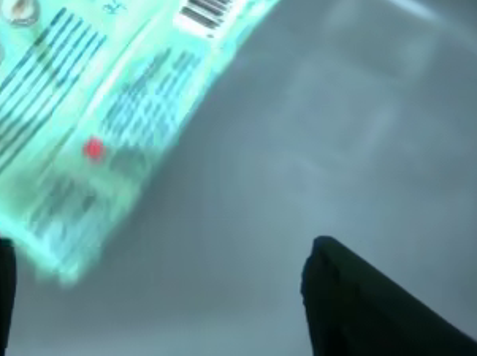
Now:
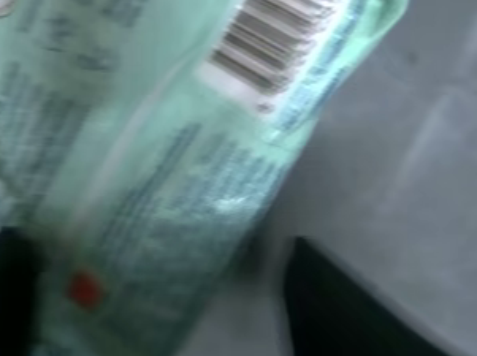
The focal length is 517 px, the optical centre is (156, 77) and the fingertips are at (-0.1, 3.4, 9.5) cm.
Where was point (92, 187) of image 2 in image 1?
[106, 82]
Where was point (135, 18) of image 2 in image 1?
out of view
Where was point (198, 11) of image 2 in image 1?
out of view
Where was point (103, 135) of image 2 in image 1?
[114, 51]
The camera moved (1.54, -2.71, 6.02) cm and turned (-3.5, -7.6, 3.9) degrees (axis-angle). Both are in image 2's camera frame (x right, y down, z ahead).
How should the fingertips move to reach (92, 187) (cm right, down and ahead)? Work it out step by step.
Same point in image 1: (106, 82)
Lens distortion: small
Corrected for the turn = (106, 82) rotated by (3.5, 7.6, -3.9) degrees = (174, 51)
Shift in y = 51 − 187 = -136 px
Pixels from centre = 51 − 77 = -26 px
Depth = (focal length × move down − pixels from centre × move ahead) ÷ shift = (517 × (-2.71) − (-26) × 6.02) ÷ (-136) = (-1401.07 − (-156.52)) ÷ (-136) = -1244.55 ÷ (-136) = 9.2 cm
Right of the camera = (x − centre x) × depth ÷ focal length = (92 − 156) × 9.2 ÷ 517 = -1.1 cm
Down from the camera = (y − centre y) × depth ÷ focal length = (187 − 77) × 9.2 ÷ 517 = 2.0 cm
From the fingertips = (right, down, depth) − fingertips = (-1.1, 2.0, 9.2) − (-0.1, 3.4, 9.5) = (-1.0, -1.4, -0.3) cm
Is that point where the fingertips would close? maybe
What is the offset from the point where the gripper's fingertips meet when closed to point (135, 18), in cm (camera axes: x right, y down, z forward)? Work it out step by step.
Same point in image 1: out of view, so can't triangulate
Depth by eye ≈ 9.1 cm
Right of the camera = (x − centre x) × depth ÷ focal length = (135 − 156) × 9.1 ÷ 517 = -0.4 cm
Down from the camera = (y − centre y) × depth ÷ focal length = (18 − 77) × 9.1 ÷ 517 = -1.0 cm
From the fingertips = (right, down, depth) − fingertips = (-0.4, -1.0, 9.1) − (-0.1, 3.4, 9.5) = (-0.3, -4.4, -0.4) cm
Is that point where the fingertips would close? no
